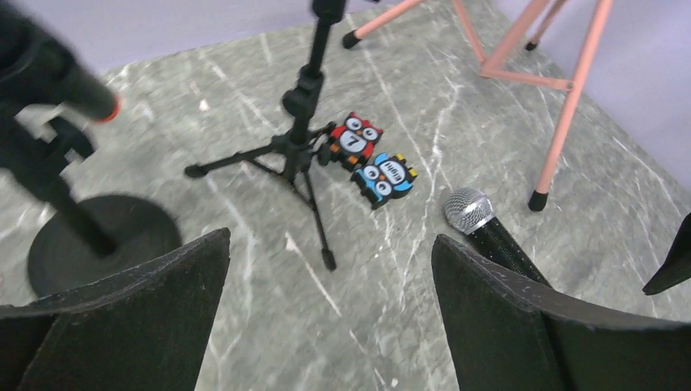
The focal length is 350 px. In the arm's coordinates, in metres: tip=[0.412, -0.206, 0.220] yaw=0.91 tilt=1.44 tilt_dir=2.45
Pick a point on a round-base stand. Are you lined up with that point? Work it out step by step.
Round-base stand: at (65, 266)
Spot straight below the gripper: (284, 330)
Error right in the image ≈ -0.182 m
Error up in the image ≈ 0.034 m
Image right, in the arm's axes = (cos(yaw), sin(yaw)) = (cos(0.91), sin(0.91)) = (0.614, 0.790)
Image up, in the arm's axes = (-sin(yaw), cos(yaw)) = (-0.790, 0.614)
Move = error right · image right + error up · image up = -0.182 · (0.614, 0.790) + 0.034 · (-0.790, 0.614) = (-0.139, -0.123) m
Target = tip + move = (0.412, -0.206) + (-0.139, -0.123) = (0.273, -0.329) m
Length of the move = √((-0.139)² + (-0.123)²) = 0.186 m
Lined up (within 0.02 m)? 0.186 ≥ 0.02, so no
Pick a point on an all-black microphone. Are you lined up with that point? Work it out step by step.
All-black microphone: at (44, 77)
Spot straight below the gripper: (284, 330)
Error right in the image ≈ -0.149 m
Error up in the image ≈ 0.082 m
Image right, in the arm's axes = (cos(yaw), sin(yaw)) = (cos(0.91), sin(0.91)) = (0.614, 0.790)
Image up, in the arm's axes = (-sin(yaw), cos(yaw)) = (-0.790, 0.614)
Move = error right · image right + error up · image up = -0.149 · (0.614, 0.790) + 0.082 · (-0.790, 0.614) = (-0.156, -0.067) m
Target = tip + move = (0.412, -0.206) + (-0.156, -0.067) = (0.256, -0.273) m
Length of the move = √((-0.156)² + (-0.067)²) = 0.170 m
Lined up (within 0.02 m)? 0.170 ≥ 0.02, so no
